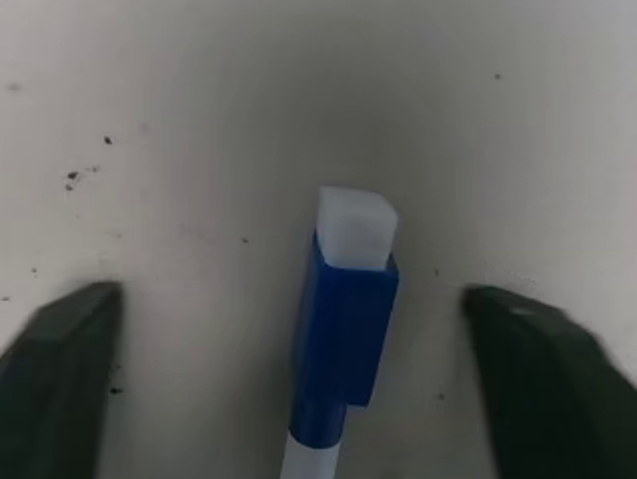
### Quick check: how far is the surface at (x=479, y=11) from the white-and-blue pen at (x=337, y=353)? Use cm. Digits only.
4.9

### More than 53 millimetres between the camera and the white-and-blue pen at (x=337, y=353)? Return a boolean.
True

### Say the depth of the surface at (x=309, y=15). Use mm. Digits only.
101

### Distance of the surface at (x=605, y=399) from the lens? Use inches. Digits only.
3.6

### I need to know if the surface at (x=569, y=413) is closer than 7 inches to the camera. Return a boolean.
True

